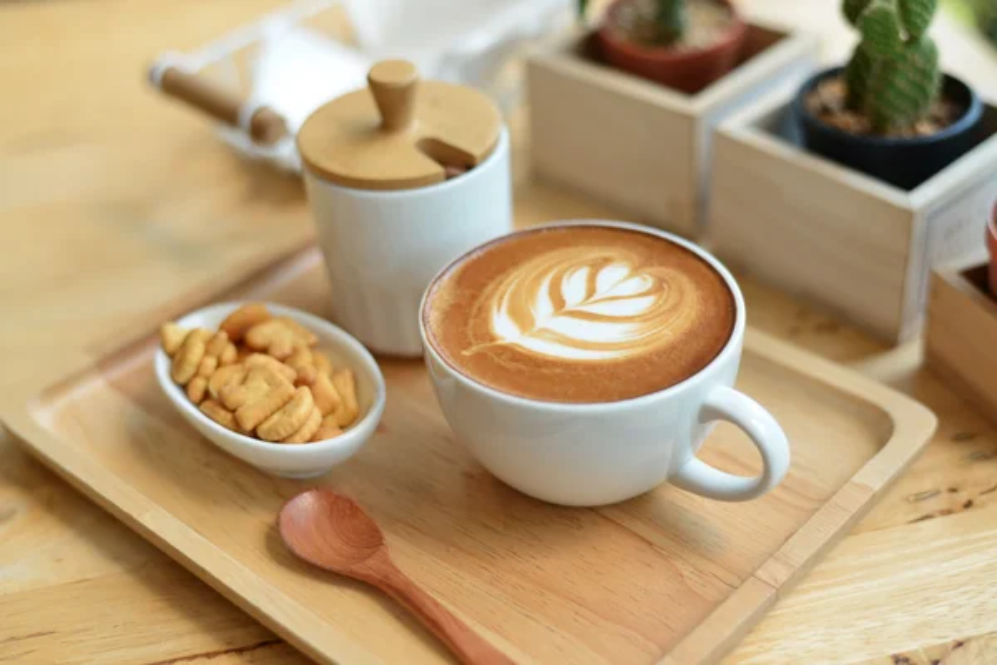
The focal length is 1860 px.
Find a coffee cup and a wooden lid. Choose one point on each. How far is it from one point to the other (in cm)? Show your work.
Coffee cup: pixel (575, 418), depth ≈ 62.7 cm
Wooden lid: pixel (399, 132), depth ≈ 73.0 cm
Offset across the image ≈ 12.5 cm
Depth offset = 73.0 − 62.7 = 10.3 cm
Total distance = √(offset across the image² + depth offset²) = √(12.5² + 10.3²) = 16.2 cm
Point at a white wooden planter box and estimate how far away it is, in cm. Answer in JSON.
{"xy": [643, 123], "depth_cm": 82.4}
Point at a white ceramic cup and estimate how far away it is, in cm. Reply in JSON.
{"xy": [615, 428], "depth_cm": 63.1}
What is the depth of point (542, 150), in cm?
88.1
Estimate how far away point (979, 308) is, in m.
0.70
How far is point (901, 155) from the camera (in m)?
0.75
